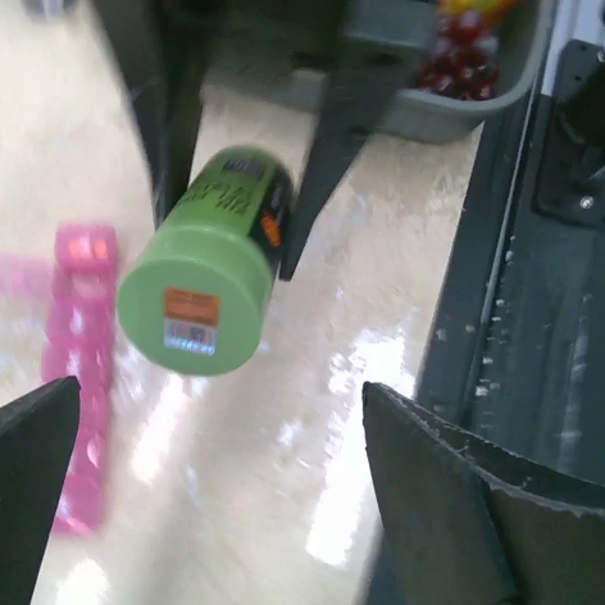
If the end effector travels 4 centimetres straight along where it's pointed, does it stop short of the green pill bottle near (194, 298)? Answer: No.
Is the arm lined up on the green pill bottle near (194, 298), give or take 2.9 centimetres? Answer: Yes.
